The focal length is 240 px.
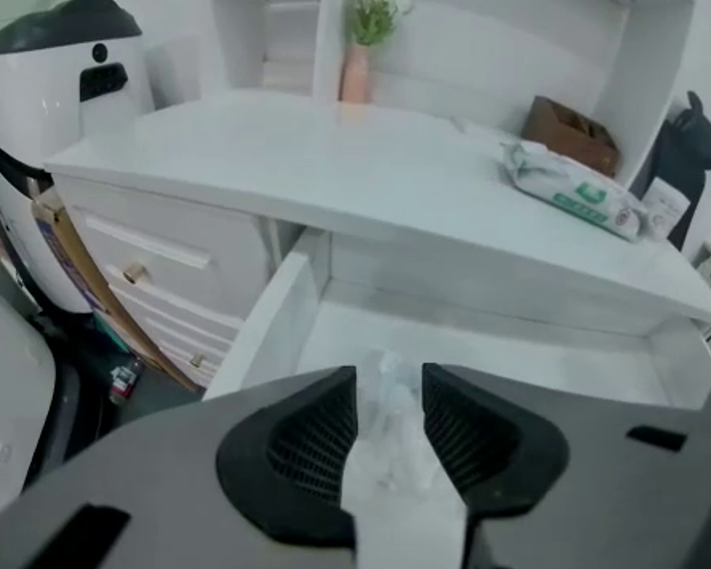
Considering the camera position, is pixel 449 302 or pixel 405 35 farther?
pixel 405 35

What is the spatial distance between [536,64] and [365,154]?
0.62 m

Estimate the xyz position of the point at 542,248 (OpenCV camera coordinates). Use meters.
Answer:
(0.131, -0.023, 0.138)

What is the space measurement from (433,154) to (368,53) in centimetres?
38.5

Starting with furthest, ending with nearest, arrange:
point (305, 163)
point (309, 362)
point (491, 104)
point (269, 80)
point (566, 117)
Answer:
1. point (269, 80)
2. point (491, 104)
3. point (566, 117)
4. point (309, 362)
5. point (305, 163)

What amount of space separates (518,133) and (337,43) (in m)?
0.51

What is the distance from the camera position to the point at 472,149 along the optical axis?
28.5cm

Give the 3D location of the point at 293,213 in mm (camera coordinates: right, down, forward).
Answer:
(-41, -45, 151)

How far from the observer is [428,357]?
0.21 metres

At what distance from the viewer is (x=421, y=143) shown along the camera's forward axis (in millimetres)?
265

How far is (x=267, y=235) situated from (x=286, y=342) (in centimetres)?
8.0

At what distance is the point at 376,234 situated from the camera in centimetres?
14.3

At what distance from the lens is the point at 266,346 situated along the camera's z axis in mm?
138

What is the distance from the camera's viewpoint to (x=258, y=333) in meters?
0.13

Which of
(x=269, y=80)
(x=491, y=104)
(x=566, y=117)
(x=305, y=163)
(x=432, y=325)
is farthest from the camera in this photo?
(x=269, y=80)

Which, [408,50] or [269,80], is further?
[269,80]

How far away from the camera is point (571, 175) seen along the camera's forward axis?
160 mm

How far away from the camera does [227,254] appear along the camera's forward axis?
198mm

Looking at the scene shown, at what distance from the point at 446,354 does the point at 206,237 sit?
239 millimetres

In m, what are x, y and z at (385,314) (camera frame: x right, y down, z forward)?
(0.030, 0.030, 0.243)

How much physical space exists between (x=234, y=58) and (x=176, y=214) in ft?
1.77

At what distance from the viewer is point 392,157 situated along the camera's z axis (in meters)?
0.21

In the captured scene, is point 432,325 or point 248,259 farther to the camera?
point 432,325
